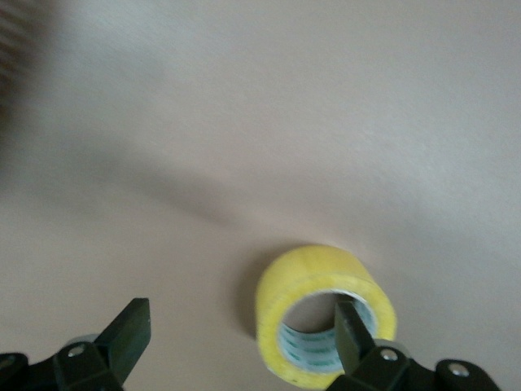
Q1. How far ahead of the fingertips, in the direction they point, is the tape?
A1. ~10.2 cm

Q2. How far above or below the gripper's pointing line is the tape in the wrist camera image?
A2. Down 8.6 cm

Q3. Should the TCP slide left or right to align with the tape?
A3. Right

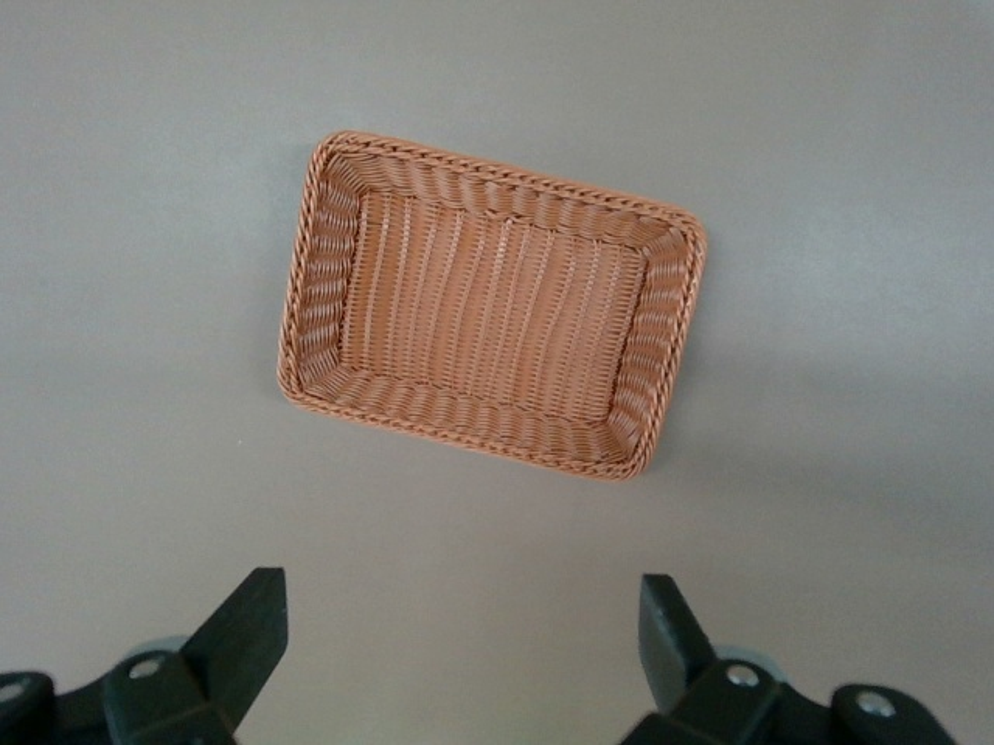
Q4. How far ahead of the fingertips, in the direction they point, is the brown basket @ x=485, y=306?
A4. ~42.1 cm

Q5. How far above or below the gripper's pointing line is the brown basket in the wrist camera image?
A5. Up 9.5 cm

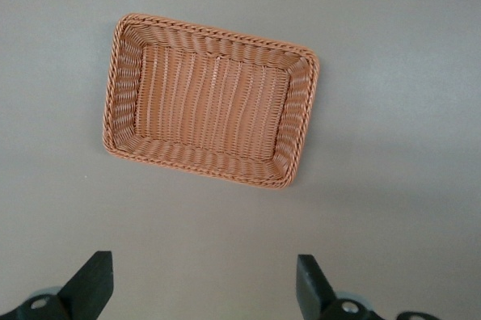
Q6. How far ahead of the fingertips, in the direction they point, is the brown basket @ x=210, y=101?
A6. ~43.2 cm

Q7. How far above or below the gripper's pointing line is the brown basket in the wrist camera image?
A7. Up 12.1 cm

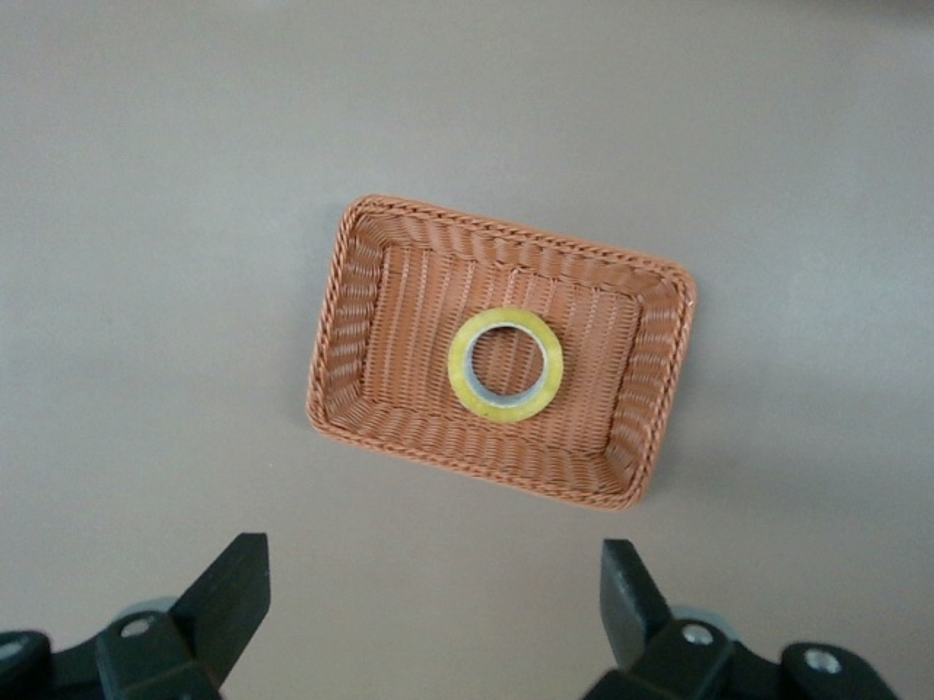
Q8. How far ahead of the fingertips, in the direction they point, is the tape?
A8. ~38.4 cm

